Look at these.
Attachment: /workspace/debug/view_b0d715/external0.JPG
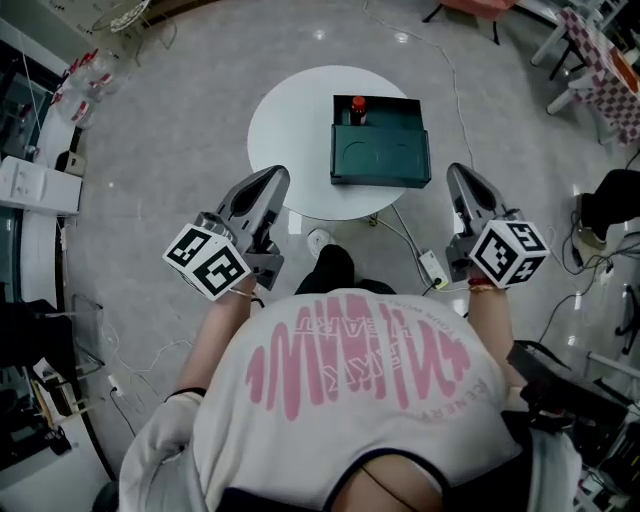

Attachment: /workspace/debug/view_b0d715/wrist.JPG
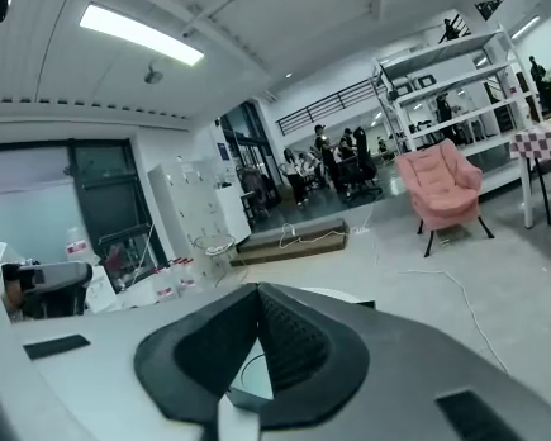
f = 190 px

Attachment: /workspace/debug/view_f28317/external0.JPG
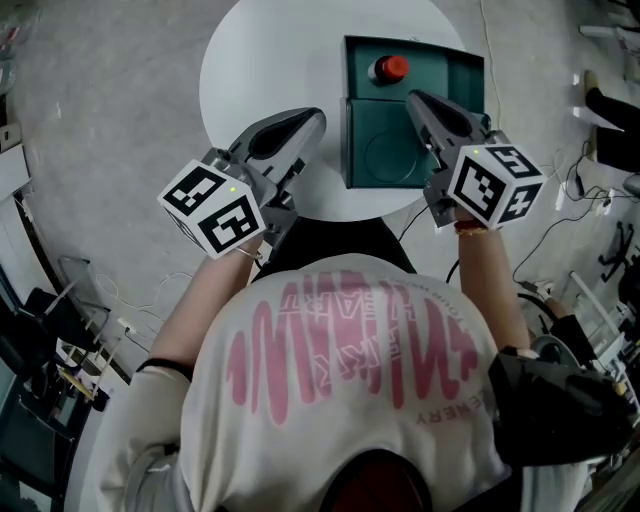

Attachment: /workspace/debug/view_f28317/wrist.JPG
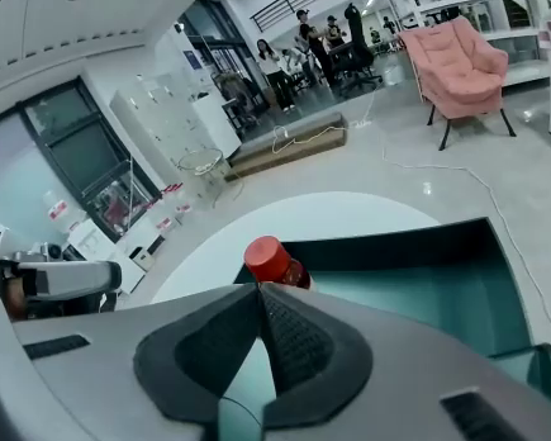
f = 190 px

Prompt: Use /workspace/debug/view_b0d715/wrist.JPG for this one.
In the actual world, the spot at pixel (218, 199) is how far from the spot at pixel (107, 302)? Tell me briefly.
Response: Roughly 228 centimeters.

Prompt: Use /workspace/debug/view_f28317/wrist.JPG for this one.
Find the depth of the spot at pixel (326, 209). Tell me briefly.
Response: 33 centimeters from the camera.

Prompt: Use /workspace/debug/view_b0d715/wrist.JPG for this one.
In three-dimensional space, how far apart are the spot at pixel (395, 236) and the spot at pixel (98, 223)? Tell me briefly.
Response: About 391 centimeters apart.

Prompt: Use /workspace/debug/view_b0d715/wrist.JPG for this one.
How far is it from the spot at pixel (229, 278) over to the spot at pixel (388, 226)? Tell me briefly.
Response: I get 234 centimeters.

